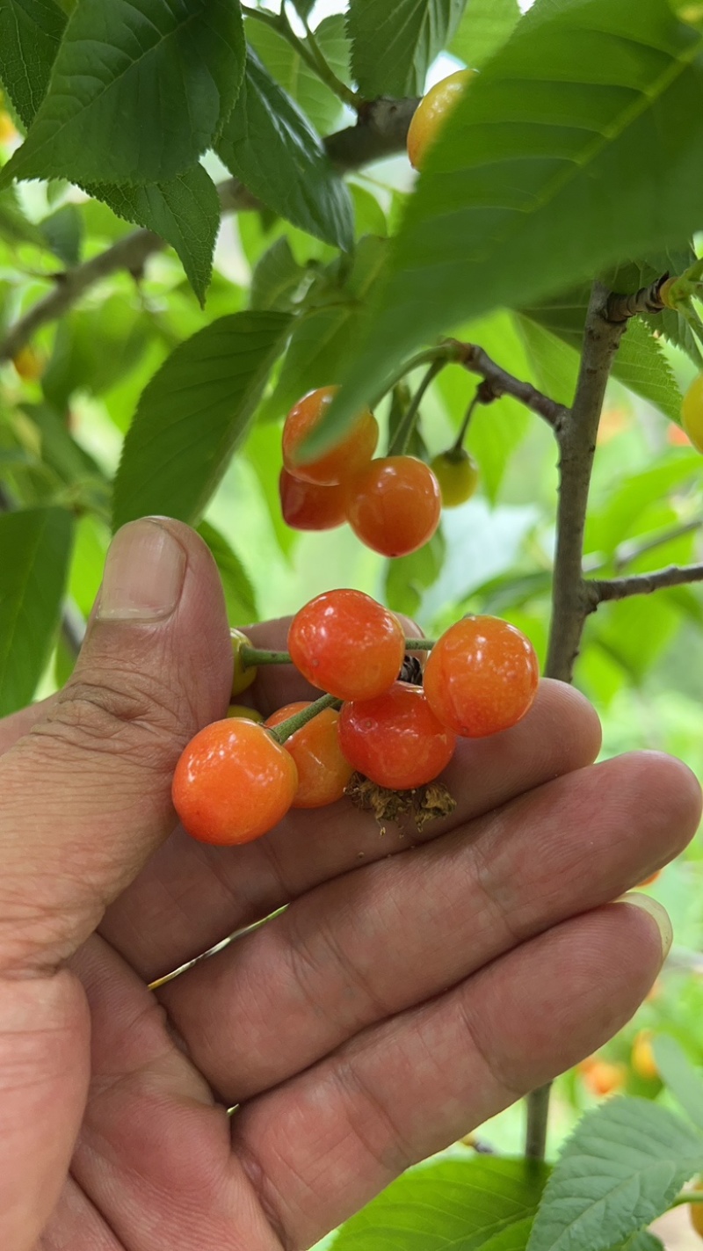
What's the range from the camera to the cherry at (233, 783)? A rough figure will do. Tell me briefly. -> Somewhere near 210 millimeters.
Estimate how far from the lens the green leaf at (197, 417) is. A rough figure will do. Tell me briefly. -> Looks like 240 millimeters.
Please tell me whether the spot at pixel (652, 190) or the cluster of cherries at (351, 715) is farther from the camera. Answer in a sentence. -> It's the cluster of cherries at (351, 715).
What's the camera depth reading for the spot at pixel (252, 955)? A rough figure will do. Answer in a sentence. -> The camera is 289 millimeters from the spot at pixel (252, 955).
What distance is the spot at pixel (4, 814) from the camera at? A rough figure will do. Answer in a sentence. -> I'd say 224 millimeters.
